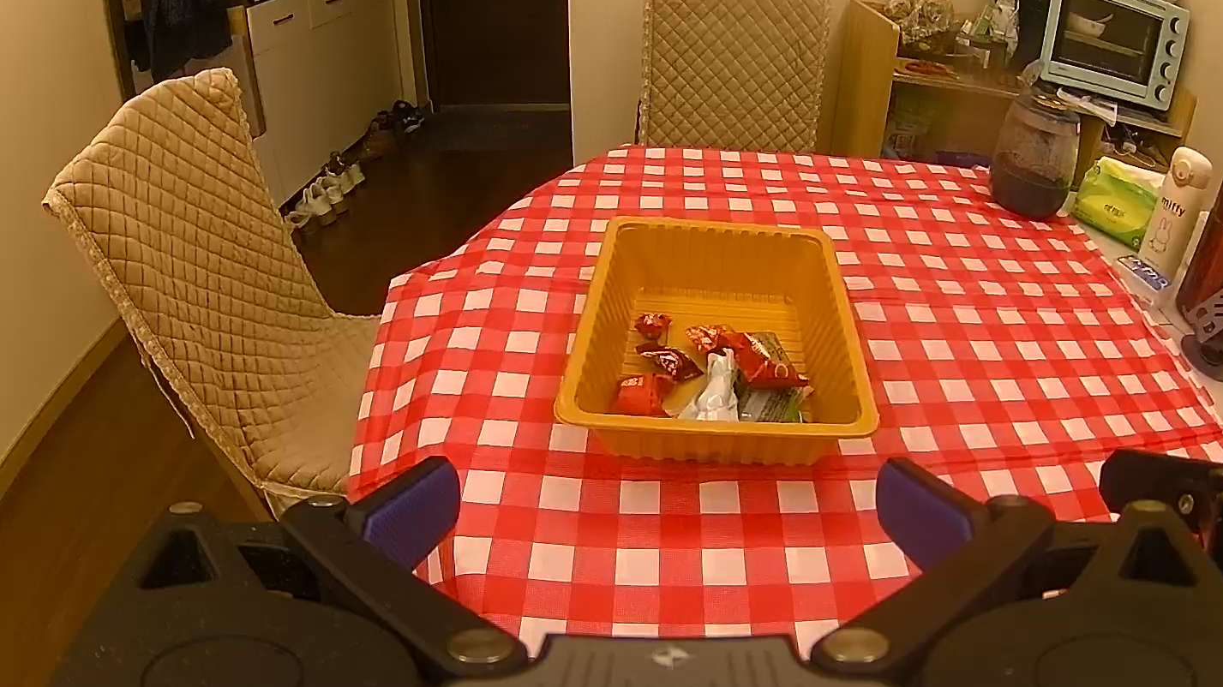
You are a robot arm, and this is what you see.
Would it be wrong to say the green tissue pack is in the left half of the picture? -> yes
A person stands in front of the camera, facing it. Which of their hands, right or left, is farther from the green tissue pack? -> right
